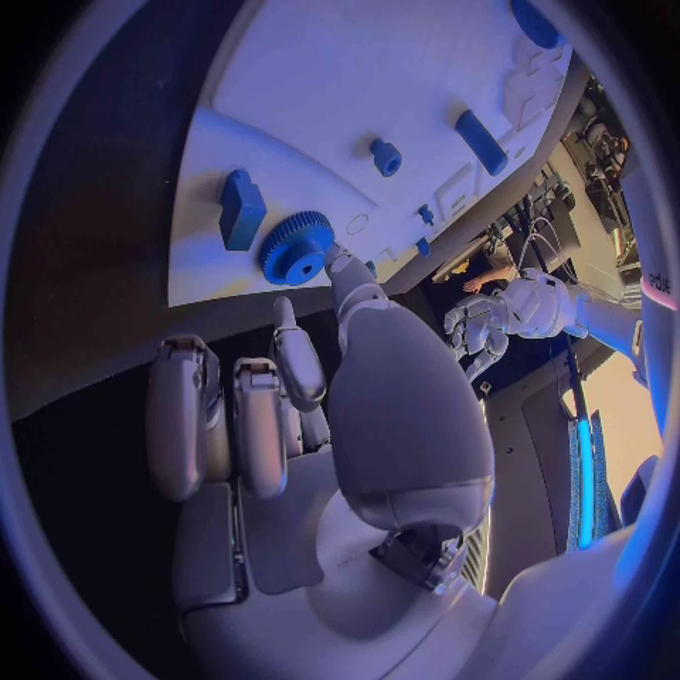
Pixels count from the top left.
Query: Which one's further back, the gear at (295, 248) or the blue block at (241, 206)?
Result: gear
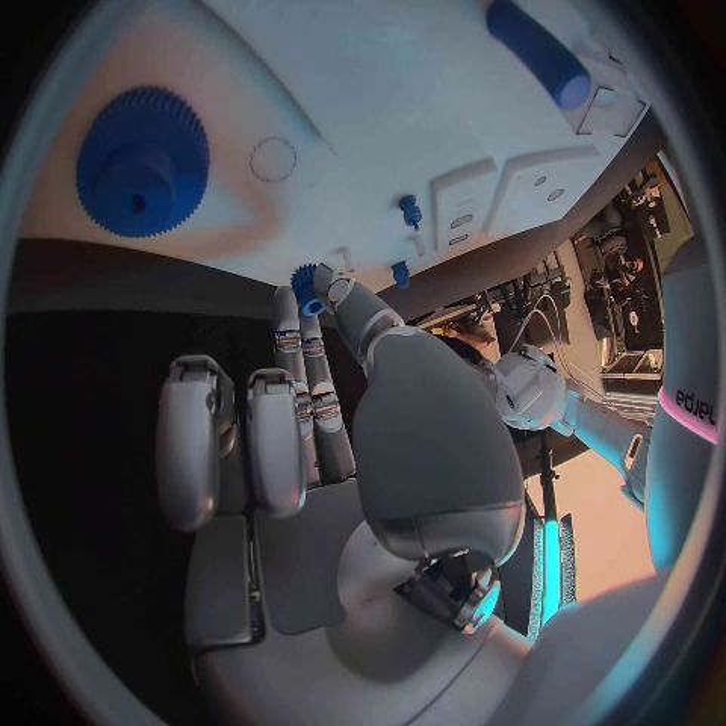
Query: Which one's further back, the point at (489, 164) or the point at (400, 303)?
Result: point at (400, 303)
